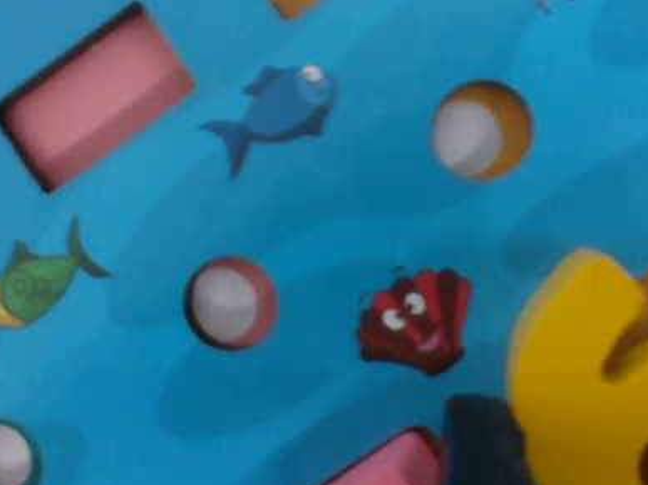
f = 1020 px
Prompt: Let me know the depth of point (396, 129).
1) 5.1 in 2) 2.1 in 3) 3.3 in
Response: 1

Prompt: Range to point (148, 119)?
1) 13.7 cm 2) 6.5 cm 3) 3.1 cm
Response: 1

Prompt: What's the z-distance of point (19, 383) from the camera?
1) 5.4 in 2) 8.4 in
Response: 1

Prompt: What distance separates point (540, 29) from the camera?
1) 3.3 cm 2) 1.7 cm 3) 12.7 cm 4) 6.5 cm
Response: 3

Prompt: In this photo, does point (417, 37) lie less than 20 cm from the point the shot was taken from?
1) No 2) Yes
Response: 2

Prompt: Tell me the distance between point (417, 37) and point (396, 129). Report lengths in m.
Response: 0.012 m

